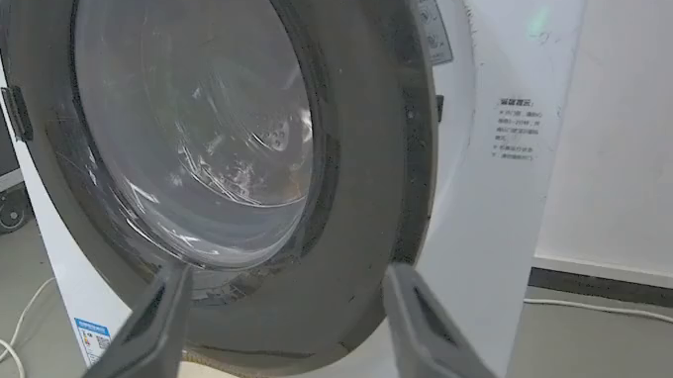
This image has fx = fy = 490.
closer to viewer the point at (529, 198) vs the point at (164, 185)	the point at (529, 198)
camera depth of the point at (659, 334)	88.8 centimeters
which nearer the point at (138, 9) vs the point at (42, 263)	the point at (138, 9)
